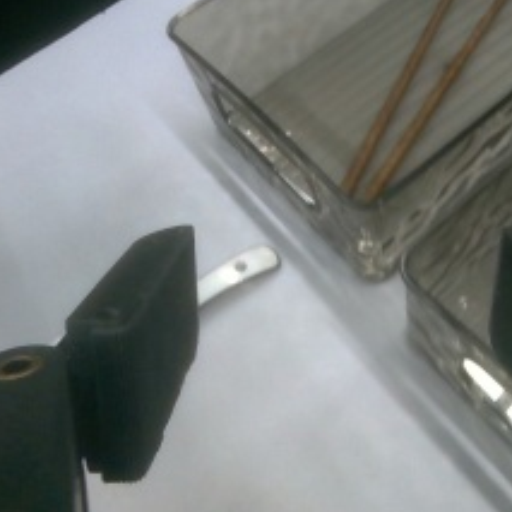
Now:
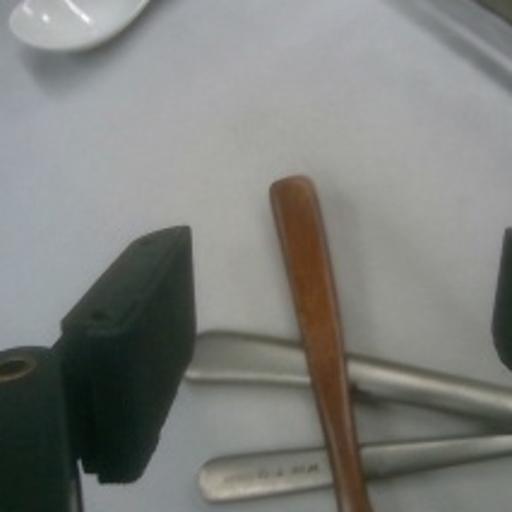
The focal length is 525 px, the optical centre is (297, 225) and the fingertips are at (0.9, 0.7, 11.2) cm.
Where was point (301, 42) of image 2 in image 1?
[293, 412]
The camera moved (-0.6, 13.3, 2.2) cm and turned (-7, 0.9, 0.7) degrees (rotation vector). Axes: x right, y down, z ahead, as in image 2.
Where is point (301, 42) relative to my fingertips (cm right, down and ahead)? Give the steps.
In image 1: (293, 412)
Lens distortion: small
Without the rotation = (293, 412) rotated by (7, -0.9, -0.7) degrees = (287, 343)
Disparity in y = 343 - 42 = 301 px
Pixels from centre = 343 - 225 = 118 px
Depth = (focal length * move down - pixels from centre * move ahead) / disparity = (525 * 13.3 - 118 * 2.2) / 301 = (6982.5 - 259.6) / 301 = 6722.9 / 301 = 22.3 cm
Right of the camera = (x - centre x) * depth / focal length = (301 - 297) * 22.3 / 525 = 0.2 cm
Down from the camera = (y - centre y) * depth / focal length = (42 - 225) * 22.3 / 525 = -7.8 cm
Offset = (right, down, depth) - fingertips = (0.2, -7.8, 22.3) - (0.9, 0.7, 11.2) = (-0.7, -8.5, 11.1) cm
Between the fingers? no
